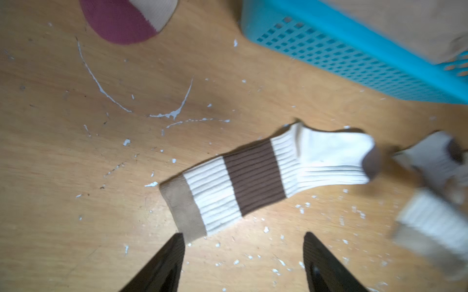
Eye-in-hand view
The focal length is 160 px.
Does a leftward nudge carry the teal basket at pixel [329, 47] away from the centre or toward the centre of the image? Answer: Toward the centre
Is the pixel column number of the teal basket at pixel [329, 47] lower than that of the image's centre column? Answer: No
